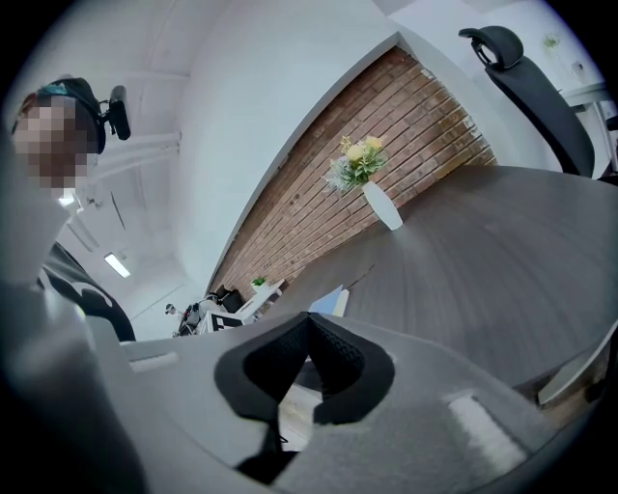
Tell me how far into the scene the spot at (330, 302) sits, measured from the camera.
Approximately 38.9 centimeters.
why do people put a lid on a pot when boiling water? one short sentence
A lid traps heat so the water boils faster.
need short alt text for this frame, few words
Tilted fisheye view of an office table
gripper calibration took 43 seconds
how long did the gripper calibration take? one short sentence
It took 43 seconds.
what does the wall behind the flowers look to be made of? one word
Brick
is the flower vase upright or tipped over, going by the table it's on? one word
Upright
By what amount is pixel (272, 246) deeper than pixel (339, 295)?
Approximately 88.9 centimeters.
